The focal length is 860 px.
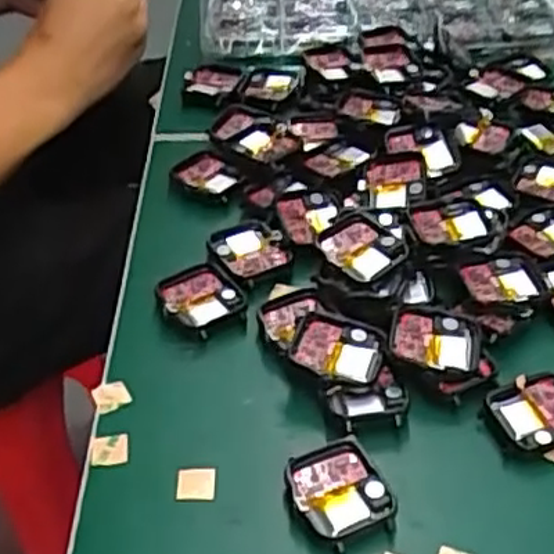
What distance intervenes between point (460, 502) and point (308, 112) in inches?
11.60

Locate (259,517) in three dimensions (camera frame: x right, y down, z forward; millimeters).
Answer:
(-7, 100, 357)

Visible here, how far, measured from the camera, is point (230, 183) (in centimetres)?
51.5

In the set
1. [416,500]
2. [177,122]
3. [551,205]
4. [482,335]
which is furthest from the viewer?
[177,122]

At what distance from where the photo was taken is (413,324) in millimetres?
405

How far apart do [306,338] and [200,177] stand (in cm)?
15.8

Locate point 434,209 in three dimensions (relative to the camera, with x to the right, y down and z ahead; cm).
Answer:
(8.5, -3.6, 45.9)

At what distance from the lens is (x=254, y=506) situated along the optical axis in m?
0.36

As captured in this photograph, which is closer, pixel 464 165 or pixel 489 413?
pixel 489 413

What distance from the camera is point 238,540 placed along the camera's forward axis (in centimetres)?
35.0

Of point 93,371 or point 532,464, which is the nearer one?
point 532,464

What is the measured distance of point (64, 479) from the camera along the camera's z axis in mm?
918

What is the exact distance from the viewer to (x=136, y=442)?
387mm

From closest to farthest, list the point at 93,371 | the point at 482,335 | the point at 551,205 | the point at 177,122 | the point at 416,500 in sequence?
the point at 416,500, the point at 482,335, the point at 551,205, the point at 177,122, the point at 93,371

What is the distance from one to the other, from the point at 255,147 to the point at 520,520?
27.9 centimetres

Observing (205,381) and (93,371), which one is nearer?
(205,381)

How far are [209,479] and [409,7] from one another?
0.45 metres

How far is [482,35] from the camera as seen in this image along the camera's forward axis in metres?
0.63

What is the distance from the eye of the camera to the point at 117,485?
1.218ft

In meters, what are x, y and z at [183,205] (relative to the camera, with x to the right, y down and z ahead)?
(-0.054, -0.041, 0.505)

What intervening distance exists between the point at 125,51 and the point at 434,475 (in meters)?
0.41

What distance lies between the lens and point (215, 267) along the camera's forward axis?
17.98 inches

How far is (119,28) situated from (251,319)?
0.961 ft
